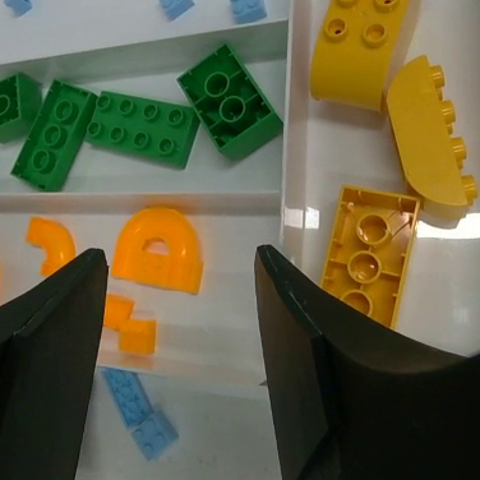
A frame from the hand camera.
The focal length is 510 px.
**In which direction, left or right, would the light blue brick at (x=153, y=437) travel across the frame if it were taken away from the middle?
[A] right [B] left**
B

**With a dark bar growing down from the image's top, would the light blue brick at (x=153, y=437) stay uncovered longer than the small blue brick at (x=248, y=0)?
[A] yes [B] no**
A

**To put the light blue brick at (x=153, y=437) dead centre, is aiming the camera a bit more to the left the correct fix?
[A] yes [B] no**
A

